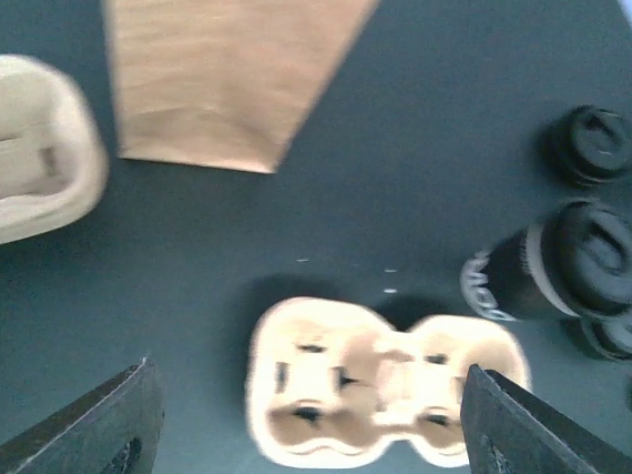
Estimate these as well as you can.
Operator: Please determine whether the spot at pixel (623,431) is closer to the camera than the spot at pixel (306,69).
Robot: No
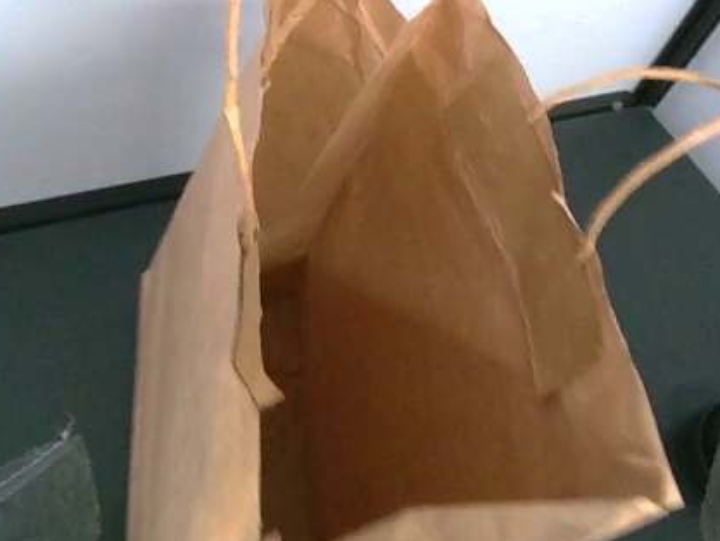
Operator: Please determine whether the spot at pixel (31,391) is closer to the camera than the spot at pixel (80,197).
Robot: Yes
